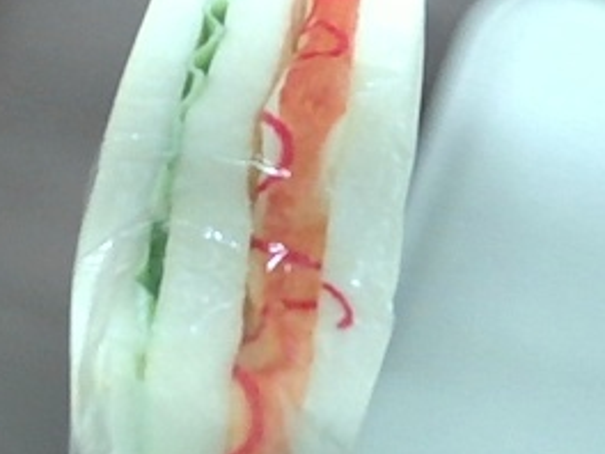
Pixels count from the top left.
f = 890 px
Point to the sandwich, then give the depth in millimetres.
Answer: (248,306), 121 millimetres
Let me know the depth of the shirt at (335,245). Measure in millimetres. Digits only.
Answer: not found
